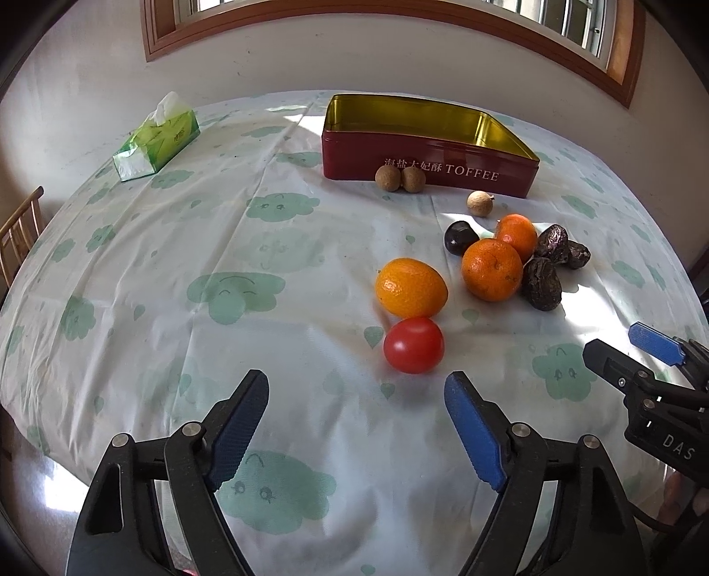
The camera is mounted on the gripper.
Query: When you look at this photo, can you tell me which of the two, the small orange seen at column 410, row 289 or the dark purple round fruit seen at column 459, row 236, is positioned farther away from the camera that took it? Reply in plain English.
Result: Of the small orange seen at column 410, row 289 and the dark purple round fruit seen at column 459, row 236, the camera is farther from the dark purple round fruit.
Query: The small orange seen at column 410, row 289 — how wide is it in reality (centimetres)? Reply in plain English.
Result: The breadth of the small orange seen at column 410, row 289 is about 3.9 cm.
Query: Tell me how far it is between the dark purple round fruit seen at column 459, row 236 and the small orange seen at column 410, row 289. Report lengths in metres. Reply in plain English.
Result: In the real scene, the dark purple round fruit seen at column 459, row 236 and the small orange seen at column 410, row 289 are separated by 0.073 m, point to point.
